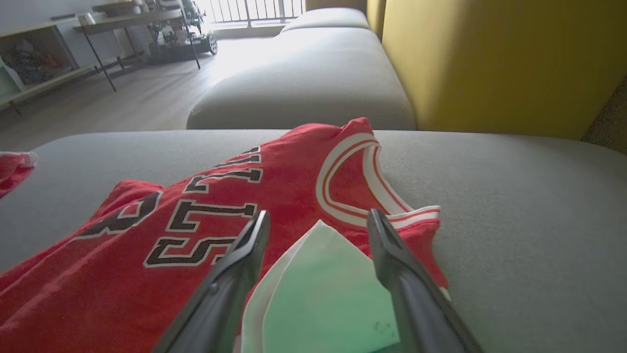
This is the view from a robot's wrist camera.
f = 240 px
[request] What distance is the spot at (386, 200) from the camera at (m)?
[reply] Approx. 0.233 m
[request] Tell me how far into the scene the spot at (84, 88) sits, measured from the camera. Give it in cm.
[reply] Approx. 201.5 cm
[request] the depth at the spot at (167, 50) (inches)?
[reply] Approx. 95.9 in
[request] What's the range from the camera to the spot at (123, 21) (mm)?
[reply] Approx. 1748 mm
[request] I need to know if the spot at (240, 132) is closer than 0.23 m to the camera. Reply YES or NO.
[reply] NO
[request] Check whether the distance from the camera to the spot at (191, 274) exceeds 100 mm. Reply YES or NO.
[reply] YES
